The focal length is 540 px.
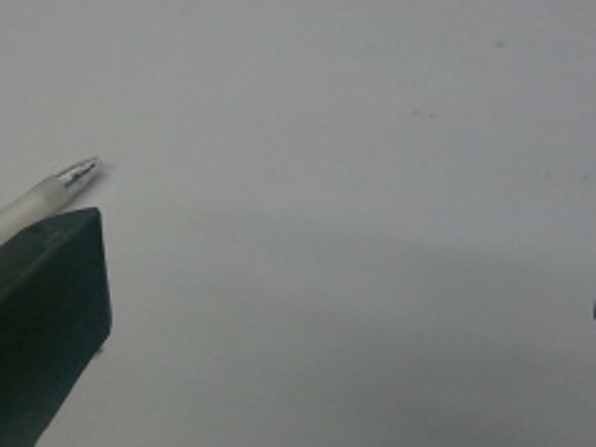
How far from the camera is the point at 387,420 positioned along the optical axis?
146 mm

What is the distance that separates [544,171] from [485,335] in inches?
2.54

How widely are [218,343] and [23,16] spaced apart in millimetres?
210

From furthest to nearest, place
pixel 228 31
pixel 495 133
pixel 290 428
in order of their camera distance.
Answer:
1. pixel 228 31
2. pixel 495 133
3. pixel 290 428

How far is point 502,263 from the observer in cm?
16.6

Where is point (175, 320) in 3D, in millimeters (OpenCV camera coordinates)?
(-37, 30, 168)

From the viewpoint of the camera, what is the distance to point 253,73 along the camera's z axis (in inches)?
8.86

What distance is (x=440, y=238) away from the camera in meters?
0.173

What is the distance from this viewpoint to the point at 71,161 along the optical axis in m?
0.210

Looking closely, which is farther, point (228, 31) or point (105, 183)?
point (228, 31)

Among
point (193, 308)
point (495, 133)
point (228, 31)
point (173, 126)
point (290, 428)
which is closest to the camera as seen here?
point (290, 428)

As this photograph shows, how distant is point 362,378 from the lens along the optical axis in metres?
0.152

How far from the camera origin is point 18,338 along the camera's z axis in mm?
68

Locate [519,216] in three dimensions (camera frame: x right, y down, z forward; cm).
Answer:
(7.1, -0.3, 17.4)

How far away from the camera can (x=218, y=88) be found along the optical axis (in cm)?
22.2

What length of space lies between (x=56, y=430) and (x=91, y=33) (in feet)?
0.593

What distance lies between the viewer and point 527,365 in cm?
14.9

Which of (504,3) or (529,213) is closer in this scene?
(529,213)

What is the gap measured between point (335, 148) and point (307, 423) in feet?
0.313

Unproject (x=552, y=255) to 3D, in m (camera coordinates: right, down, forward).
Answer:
(0.078, 0.010, 0.165)

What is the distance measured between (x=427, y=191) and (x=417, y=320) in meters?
0.047

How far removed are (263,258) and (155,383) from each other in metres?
0.049

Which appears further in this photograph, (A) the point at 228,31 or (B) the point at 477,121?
(A) the point at 228,31
